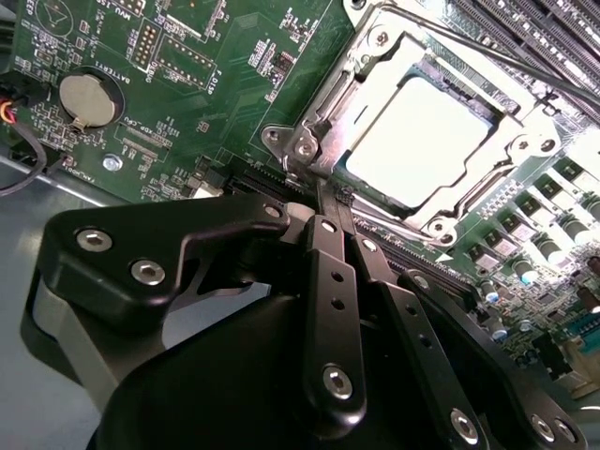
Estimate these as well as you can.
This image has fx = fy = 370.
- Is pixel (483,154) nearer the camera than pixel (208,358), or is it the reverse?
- pixel (208,358)
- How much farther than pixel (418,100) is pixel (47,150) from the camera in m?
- 0.022 m
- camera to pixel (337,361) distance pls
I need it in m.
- 0.067 m
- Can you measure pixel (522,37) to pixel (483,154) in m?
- 0.041 m
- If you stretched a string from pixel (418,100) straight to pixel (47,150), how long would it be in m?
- 0.148 m
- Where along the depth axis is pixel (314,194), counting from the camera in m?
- 0.158 m
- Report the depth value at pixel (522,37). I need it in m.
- 0.122 m
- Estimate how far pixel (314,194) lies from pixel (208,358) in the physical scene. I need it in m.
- 0.102 m
